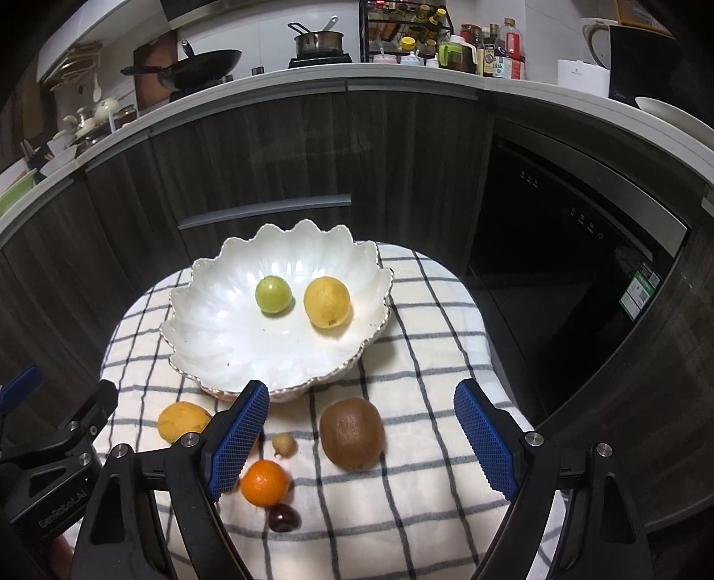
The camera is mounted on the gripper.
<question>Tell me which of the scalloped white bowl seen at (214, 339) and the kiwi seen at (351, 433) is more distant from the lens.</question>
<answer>scalloped white bowl</answer>
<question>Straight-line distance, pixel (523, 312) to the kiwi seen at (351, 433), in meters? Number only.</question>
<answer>0.600</answer>
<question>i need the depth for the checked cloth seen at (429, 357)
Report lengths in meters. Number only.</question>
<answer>0.312</answer>
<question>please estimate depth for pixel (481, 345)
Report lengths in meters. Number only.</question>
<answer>0.319</answer>
